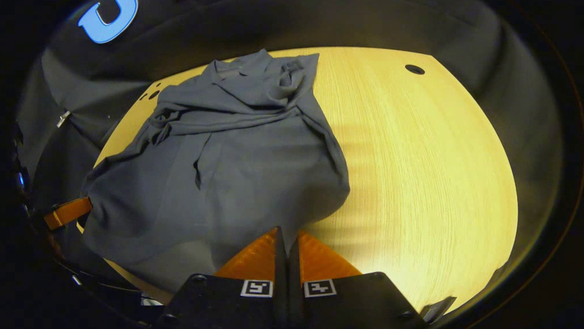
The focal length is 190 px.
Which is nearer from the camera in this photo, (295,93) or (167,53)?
(295,93)

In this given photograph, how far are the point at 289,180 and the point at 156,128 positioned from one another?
32.2 cm

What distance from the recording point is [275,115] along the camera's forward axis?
292 mm

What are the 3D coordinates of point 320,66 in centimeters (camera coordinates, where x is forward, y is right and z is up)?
(38.6, 7.2, 26.6)

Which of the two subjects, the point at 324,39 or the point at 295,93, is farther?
the point at 324,39

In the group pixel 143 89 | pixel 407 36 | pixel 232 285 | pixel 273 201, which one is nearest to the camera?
pixel 232 285

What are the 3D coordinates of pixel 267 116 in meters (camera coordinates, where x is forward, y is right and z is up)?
(0.293, -0.040, 0.090)

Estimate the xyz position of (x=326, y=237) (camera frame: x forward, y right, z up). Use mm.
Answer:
(196, 41, -97)

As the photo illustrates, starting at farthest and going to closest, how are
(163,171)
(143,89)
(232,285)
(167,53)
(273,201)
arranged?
(143,89) → (167,53) → (163,171) → (273,201) → (232,285)

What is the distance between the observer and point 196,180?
0.26 metres

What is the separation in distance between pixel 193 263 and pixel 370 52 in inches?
25.72

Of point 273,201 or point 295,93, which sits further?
point 295,93

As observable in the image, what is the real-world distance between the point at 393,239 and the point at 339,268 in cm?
13.4

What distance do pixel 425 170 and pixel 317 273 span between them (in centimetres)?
22.4

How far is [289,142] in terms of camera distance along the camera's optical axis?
0.894 ft

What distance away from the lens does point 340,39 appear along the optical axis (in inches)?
15.69

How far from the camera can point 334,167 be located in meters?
0.24

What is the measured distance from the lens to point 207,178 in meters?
0.26

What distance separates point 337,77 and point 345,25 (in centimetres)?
20.3

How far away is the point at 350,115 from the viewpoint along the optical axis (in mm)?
288

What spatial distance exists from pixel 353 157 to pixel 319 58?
0.35 m

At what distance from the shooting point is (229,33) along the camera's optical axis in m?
0.37

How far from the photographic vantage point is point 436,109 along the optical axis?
0.26 meters
